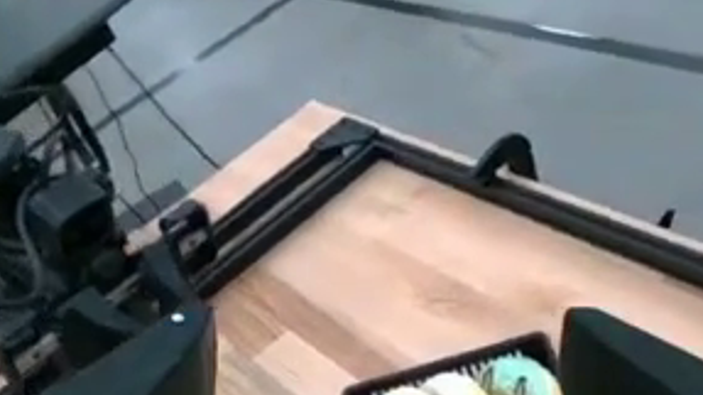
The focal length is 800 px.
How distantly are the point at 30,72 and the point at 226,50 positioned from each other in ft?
7.784

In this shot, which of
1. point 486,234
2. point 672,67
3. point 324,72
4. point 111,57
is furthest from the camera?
point 111,57

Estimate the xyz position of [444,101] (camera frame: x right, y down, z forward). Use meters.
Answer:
(0.298, -0.309, 2.615)

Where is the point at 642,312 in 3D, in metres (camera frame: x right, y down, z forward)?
(0.229, 0.091, 0.642)

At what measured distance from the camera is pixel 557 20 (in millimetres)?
2778

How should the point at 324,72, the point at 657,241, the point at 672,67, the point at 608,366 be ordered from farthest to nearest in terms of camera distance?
1. the point at 324,72
2. the point at 672,67
3. the point at 657,241
4. the point at 608,366

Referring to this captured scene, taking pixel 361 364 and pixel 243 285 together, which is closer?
pixel 361 364

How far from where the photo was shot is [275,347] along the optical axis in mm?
731

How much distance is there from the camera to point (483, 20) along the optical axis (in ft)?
9.628

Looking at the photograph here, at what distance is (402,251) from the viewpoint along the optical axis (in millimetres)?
777

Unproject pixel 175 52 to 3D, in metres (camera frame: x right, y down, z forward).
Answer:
(-0.791, -0.644, 3.545)

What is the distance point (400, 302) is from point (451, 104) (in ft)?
6.307

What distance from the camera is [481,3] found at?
3.039 meters

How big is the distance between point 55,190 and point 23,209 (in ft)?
0.084

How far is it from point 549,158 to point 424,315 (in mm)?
1616

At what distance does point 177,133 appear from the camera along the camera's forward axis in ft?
9.746

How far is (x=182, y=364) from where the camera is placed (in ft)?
0.278

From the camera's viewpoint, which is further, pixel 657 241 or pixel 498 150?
pixel 498 150

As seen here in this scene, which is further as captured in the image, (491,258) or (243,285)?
(243,285)

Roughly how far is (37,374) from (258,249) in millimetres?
328

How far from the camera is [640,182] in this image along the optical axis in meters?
2.061

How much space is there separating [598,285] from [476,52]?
86.58 inches

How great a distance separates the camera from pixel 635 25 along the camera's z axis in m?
2.618
